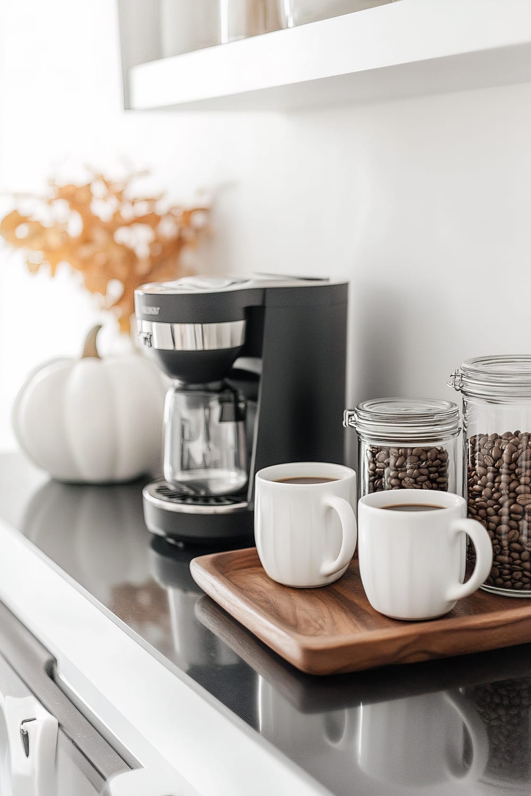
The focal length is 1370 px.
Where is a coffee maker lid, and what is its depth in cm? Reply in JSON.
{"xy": [225, 296], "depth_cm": 136.2}
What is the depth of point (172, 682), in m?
1.133
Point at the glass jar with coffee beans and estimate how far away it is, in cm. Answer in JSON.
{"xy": [405, 444], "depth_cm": 124.2}
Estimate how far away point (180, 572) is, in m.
1.356
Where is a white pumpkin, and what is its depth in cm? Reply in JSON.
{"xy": [92, 417], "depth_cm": 167.1}
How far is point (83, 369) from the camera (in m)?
1.698
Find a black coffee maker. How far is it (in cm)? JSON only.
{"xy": [240, 392], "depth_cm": 145.7}
